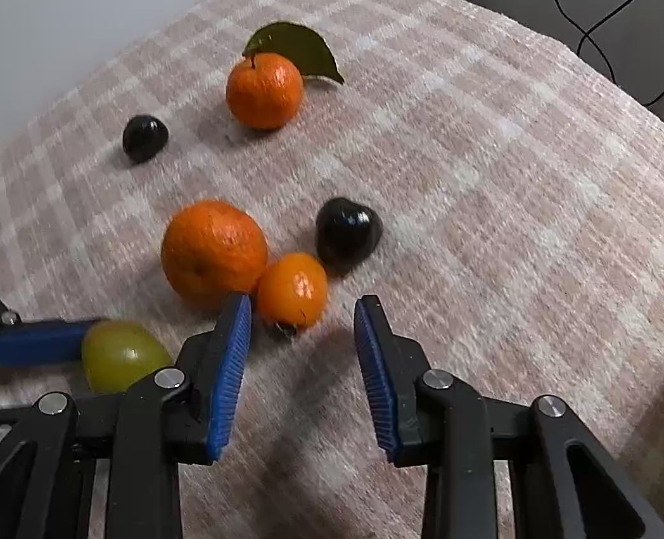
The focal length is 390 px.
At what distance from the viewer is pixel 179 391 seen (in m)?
0.075

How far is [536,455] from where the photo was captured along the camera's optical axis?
0.064 meters

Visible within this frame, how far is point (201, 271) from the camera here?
4.77 inches

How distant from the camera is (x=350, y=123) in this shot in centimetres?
17.5

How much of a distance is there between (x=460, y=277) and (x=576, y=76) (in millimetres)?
150

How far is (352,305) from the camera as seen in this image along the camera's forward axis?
0.140 meters

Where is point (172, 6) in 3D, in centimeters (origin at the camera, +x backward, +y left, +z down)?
(-25.4, 13.3, -21.8)

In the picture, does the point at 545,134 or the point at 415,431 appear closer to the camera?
the point at 415,431

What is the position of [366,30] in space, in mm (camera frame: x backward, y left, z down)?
(-203, -24, -142)

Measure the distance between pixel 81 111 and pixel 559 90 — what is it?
0.295m

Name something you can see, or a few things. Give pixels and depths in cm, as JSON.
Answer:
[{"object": "bigger orange", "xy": [213, 251], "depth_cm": 12.0}, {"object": "leafy mandarin", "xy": [264, 90], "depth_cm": 15.7}, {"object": "dark plum", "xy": [347, 228], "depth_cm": 13.4}]

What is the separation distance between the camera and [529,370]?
0.122 m

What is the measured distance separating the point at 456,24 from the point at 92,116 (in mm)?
239

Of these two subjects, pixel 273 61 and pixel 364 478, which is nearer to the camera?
pixel 364 478

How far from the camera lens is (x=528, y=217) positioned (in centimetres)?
14.5

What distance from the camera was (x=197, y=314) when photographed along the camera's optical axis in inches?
5.61

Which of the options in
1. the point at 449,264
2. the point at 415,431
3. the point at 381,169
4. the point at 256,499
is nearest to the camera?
the point at 415,431

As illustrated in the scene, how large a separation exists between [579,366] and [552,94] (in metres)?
0.138
